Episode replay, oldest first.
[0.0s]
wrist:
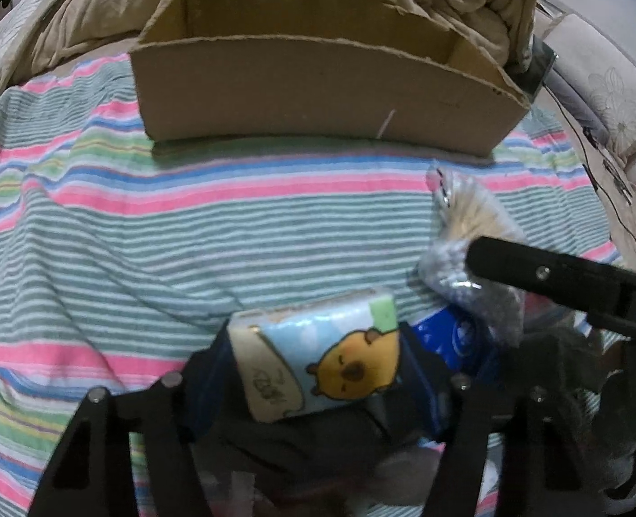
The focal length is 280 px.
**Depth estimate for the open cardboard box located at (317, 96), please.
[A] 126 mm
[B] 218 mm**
[A] 126 mm

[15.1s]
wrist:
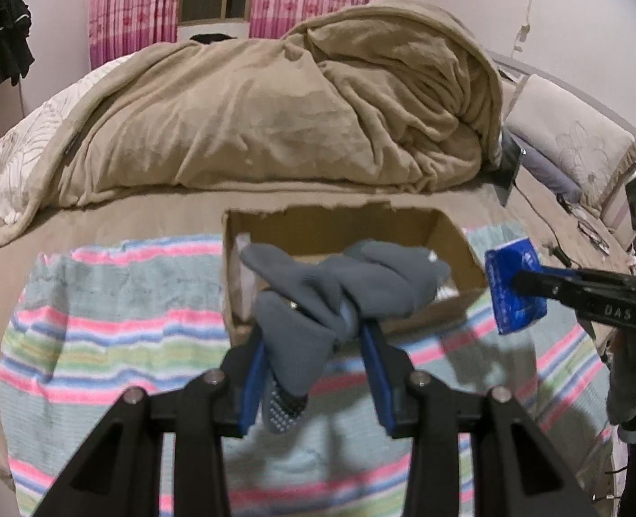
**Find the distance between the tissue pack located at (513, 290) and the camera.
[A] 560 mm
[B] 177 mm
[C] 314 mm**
[B] 177 mm

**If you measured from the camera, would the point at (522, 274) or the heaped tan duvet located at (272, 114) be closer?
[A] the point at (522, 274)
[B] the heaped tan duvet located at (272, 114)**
[A] the point at (522, 274)

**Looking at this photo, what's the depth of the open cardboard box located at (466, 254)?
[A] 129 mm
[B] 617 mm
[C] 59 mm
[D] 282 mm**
[D] 282 mm

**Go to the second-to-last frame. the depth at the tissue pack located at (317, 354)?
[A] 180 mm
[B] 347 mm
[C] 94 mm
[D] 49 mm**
[C] 94 mm

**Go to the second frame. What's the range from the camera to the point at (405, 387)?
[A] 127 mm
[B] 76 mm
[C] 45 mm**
[B] 76 mm

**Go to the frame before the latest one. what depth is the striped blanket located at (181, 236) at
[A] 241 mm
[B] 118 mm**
[B] 118 mm

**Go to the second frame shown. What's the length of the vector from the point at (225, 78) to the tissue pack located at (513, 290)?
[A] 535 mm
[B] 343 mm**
[A] 535 mm

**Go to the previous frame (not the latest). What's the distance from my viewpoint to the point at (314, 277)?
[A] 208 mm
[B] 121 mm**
[B] 121 mm

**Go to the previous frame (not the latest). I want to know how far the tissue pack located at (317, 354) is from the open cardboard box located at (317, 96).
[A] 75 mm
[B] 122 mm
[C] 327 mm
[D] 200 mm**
[B] 122 mm

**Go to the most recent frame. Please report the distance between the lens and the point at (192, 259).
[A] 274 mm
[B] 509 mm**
[A] 274 mm

